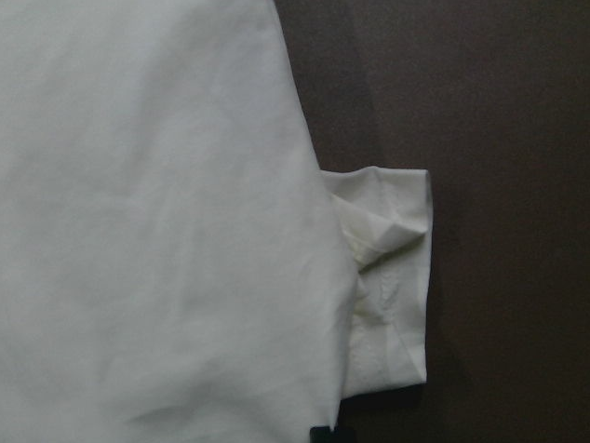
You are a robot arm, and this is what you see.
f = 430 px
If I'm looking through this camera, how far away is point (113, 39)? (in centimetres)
Its depth is about 18.1 centimetres.
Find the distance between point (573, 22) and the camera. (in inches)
Somewhere near 6.5 inches.
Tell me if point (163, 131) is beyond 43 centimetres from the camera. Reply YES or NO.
NO.
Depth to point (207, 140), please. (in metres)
Estimated at 0.172 metres.
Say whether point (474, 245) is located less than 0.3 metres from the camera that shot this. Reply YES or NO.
YES.
